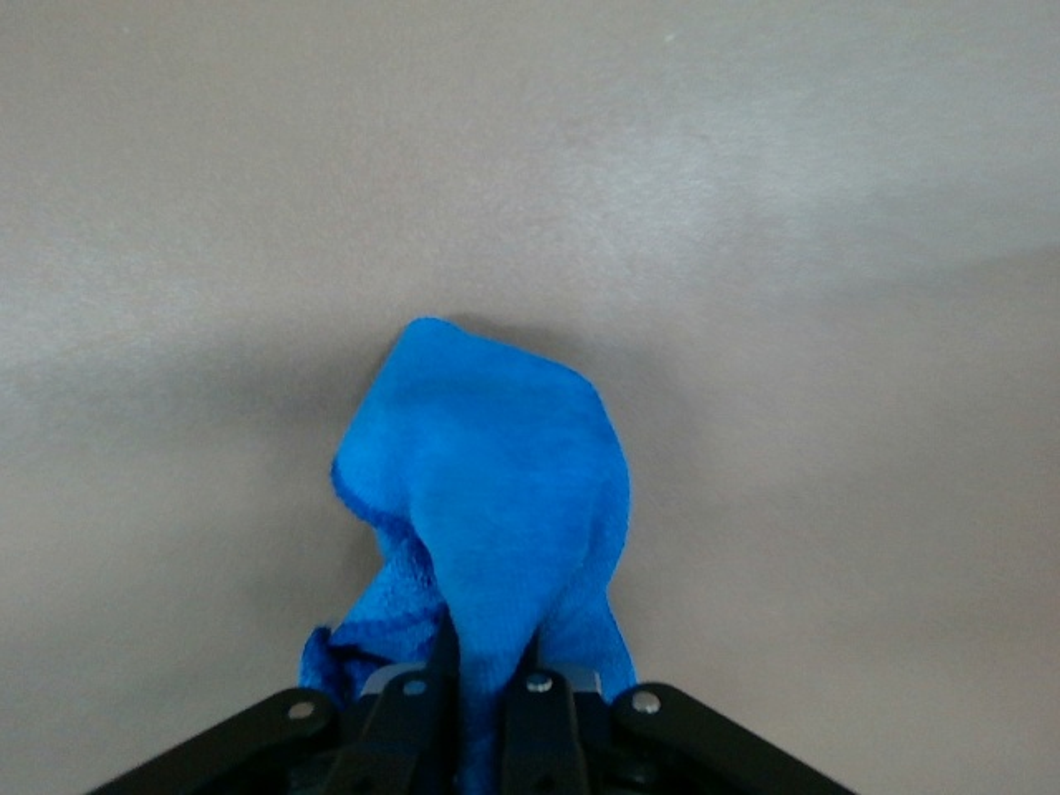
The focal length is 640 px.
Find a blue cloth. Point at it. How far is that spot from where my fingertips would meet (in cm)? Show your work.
Where the fingertips would meet: pixel (491, 633), depth ≈ 16.4 cm
Blue cloth: pixel (481, 459), depth ≈ 14.3 cm
Ahead = object depth − fingertip depth = 14.3 − 16.4 = -2.1 cm
Right of the fingertips ≈ -0.1 cm
Down from the fingertips ≈ -4.7 cm
Straight-line distance = √(ahead² + right² + down²) = √((-2.1)² + (-0.1)² + (-4.7)²) = 5.1 cm
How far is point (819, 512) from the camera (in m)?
0.180
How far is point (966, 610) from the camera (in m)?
0.187
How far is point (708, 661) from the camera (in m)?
0.188
